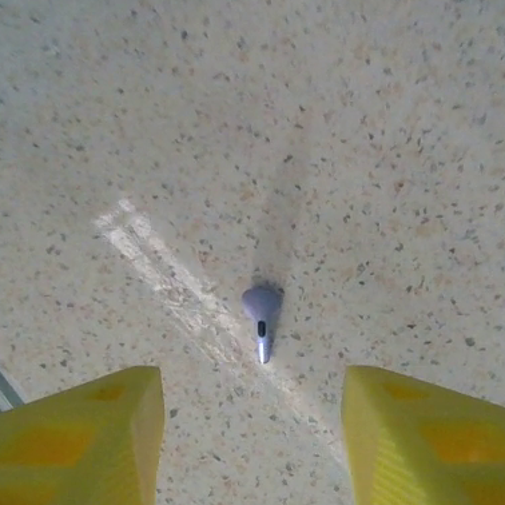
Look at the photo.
fingertips to the tiny lavender plastic earbud near [261, 309] = 0.13m
